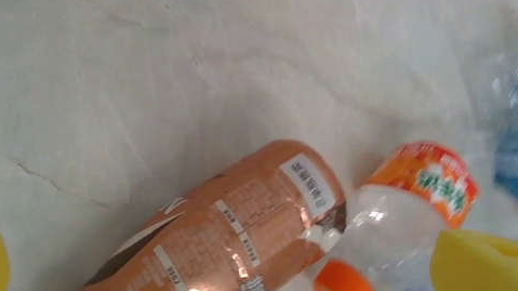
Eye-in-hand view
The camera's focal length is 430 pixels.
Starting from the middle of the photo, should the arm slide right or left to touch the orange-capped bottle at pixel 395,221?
Right.

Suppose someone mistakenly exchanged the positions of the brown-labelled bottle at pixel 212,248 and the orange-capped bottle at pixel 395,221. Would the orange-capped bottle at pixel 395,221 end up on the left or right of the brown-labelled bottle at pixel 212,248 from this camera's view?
Left.

